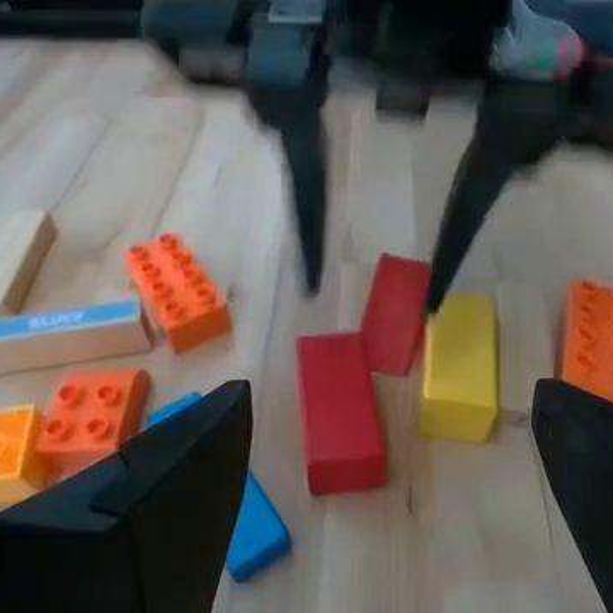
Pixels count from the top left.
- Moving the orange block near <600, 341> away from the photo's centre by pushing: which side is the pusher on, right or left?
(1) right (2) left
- 2
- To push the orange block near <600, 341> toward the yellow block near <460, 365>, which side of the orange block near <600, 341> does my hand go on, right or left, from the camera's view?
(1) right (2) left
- 1
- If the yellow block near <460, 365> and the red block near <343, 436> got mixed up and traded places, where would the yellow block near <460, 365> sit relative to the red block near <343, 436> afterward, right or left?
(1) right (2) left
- 2
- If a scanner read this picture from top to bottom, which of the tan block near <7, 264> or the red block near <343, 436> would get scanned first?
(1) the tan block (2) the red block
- 1
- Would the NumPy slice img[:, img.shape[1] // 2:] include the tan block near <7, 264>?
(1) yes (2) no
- 2
